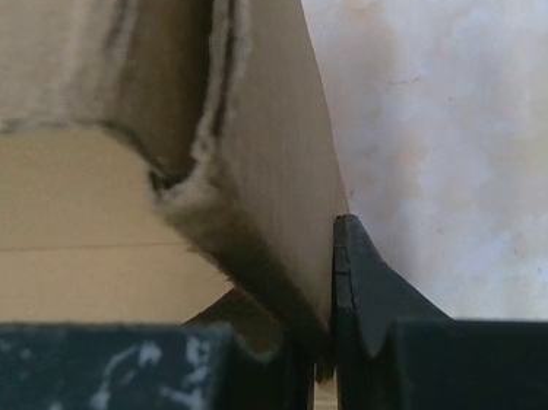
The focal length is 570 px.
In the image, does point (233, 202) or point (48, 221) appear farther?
point (48, 221)

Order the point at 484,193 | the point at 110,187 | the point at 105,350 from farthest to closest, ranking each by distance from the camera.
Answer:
the point at 484,193, the point at 110,187, the point at 105,350

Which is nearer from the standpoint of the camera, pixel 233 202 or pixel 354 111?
pixel 233 202

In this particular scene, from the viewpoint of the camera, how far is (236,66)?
62mm

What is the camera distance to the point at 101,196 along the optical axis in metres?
0.191

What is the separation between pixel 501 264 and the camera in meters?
0.203

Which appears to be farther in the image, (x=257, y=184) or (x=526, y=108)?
(x=526, y=108)

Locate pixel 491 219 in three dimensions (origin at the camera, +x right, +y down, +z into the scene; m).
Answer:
(0.081, 0.006, 0.206)

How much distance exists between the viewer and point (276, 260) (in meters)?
0.072

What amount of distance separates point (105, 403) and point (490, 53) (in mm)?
213

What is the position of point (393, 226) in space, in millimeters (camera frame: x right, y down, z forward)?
(46, 8, 217)

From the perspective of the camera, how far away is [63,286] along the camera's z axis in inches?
9.38

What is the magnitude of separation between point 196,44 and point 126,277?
0.601ft

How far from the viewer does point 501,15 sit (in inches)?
8.31

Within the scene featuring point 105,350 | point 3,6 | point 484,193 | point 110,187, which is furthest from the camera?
point 484,193

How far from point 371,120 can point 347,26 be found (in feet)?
0.137

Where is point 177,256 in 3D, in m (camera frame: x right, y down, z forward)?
(-0.037, 0.019, 0.229)

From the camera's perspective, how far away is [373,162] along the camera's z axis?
22.1 cm

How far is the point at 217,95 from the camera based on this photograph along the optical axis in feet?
0.199

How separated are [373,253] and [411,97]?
4.77 inches

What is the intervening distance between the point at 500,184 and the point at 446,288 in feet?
0.143

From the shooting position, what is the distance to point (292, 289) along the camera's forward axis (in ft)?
0.261

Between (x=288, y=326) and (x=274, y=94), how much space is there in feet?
0.105
